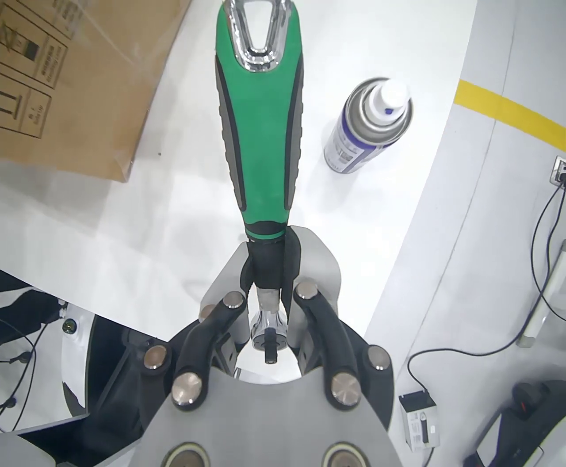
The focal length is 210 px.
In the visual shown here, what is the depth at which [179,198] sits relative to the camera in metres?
0.254

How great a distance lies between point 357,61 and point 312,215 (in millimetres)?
174

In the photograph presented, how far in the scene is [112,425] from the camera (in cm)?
55.6

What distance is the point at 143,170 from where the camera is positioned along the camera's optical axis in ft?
0.834

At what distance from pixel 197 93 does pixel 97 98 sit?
0.322ft

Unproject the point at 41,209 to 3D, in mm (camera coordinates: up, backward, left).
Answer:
(37, -275, 311)

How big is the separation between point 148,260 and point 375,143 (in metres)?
0.272

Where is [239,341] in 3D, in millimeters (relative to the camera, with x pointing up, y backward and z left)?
(-42, -86, 13)

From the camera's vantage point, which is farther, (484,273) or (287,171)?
(484,273)

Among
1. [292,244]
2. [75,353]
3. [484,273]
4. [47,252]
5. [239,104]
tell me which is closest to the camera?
[239,104]

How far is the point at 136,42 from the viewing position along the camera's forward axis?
187 millimetres

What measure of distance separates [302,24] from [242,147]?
9.74 inches

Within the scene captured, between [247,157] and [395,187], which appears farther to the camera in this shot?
[395,187]

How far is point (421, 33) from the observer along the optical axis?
0.200m

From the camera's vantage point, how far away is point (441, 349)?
33.35 inches

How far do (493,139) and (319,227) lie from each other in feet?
3.344

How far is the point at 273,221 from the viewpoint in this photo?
96 millimetres

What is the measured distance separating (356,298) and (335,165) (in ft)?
0.495

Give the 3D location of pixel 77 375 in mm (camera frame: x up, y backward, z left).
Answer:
(-426, -630, 596)

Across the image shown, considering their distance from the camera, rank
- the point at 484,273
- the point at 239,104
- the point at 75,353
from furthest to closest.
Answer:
the point at 484,273
the point at 75,353
the point at 239,104

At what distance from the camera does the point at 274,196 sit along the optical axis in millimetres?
86

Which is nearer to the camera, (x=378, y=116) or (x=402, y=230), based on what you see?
(x=378, y=116)

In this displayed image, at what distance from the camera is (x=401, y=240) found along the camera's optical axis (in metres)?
0.232
